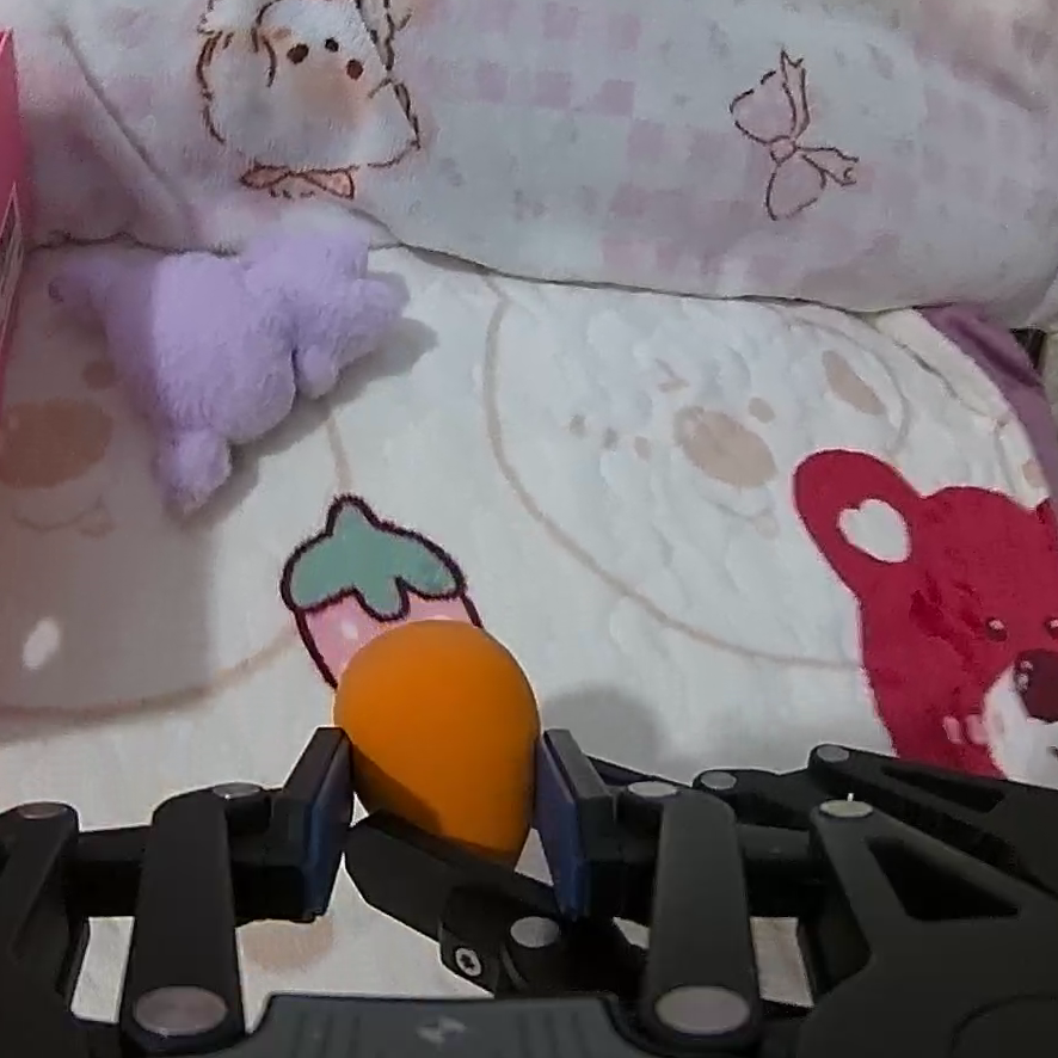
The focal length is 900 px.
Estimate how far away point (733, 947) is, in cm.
6.7
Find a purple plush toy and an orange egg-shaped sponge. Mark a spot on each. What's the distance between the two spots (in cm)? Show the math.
Purple plush toy: at (216, 344), depth ≈ 27.9 cm
Orange egg-shaped sponge: at (435, 711), depth ≈ 15.0 cm
Offset in the image plane ≈ 11.7 cm
Depth offset = 27.9 − 15.0 = 12.9 cm
Straight-line distance = √(offset in the image plane² + depth offset²) = √(11.7² + 12.9²) = 17.4 cm
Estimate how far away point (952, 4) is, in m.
0.309
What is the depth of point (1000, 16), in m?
0.311
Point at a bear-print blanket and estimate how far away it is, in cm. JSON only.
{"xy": [739, 533], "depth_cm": 34.1}
